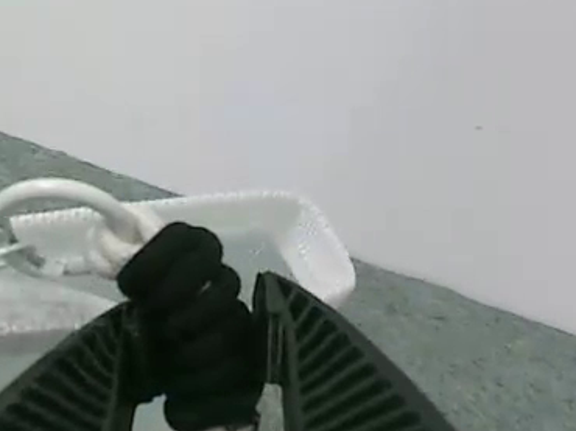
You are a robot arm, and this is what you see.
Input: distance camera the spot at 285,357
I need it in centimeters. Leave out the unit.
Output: 11
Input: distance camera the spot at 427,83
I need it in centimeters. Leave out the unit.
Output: 46
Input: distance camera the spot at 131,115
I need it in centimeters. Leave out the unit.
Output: 51
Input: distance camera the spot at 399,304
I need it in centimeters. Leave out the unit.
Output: 48
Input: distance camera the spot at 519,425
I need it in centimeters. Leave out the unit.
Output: 41
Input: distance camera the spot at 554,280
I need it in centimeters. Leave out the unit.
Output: 51
